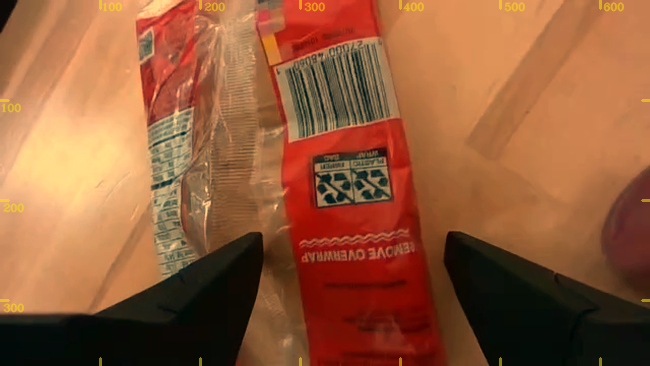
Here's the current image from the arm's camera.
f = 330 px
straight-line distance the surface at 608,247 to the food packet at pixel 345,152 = 8.0 centimeters
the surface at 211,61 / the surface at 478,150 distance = 9.8 centimeters
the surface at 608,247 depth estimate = 9.3 centimeters
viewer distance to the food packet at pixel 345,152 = 9.8 centimeters
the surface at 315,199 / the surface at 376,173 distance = 2.0 centimeters
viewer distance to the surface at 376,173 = 9.5 centimeters
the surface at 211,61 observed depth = 11.9 centimeters
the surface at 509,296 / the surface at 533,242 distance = 3.1 centimeters
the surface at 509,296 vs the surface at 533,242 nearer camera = the surface at 509,296
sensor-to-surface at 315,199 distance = 9.8 centimeters
